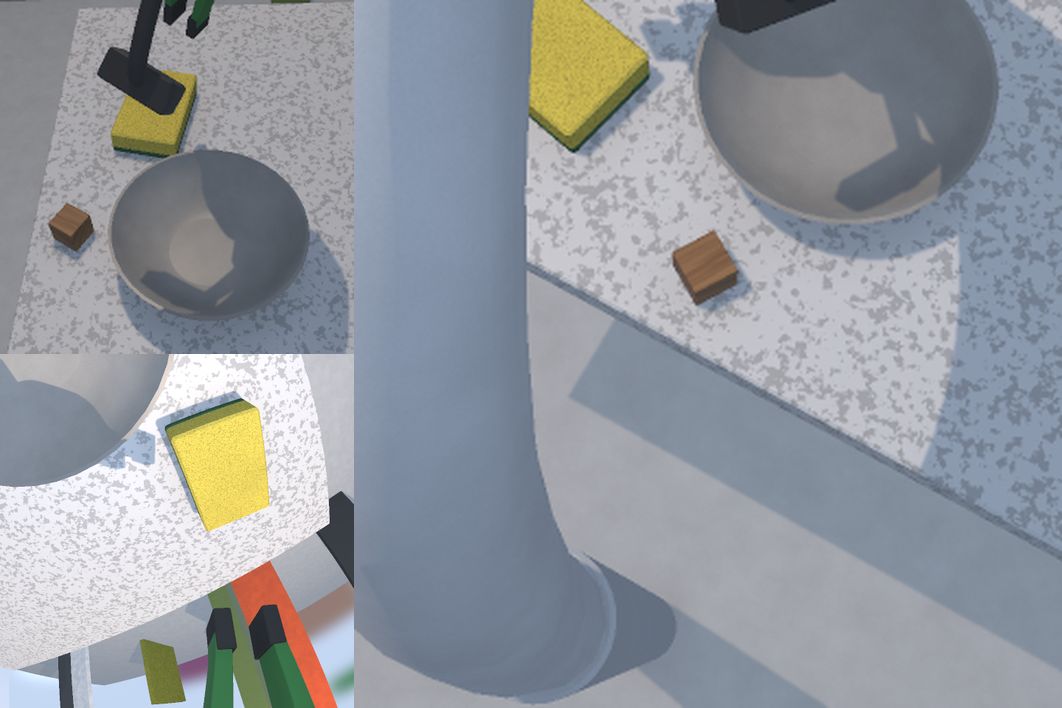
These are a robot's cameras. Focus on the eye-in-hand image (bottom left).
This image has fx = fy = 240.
| depth to the sponge | 18.9 centimetres. |
